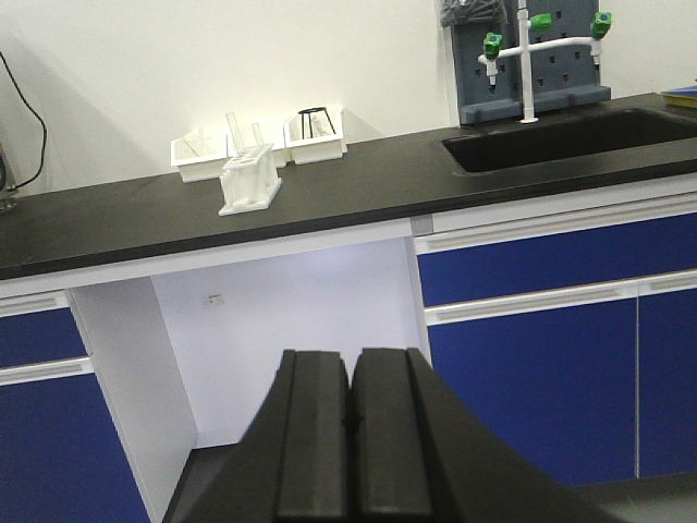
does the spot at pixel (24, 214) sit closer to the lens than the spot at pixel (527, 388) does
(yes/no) no
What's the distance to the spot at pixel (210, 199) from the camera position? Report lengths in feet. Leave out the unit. 4.0
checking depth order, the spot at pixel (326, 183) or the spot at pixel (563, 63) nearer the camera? spot at pixel (326, 183)
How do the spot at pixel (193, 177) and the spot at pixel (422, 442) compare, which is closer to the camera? spot at pixel (422, 442)
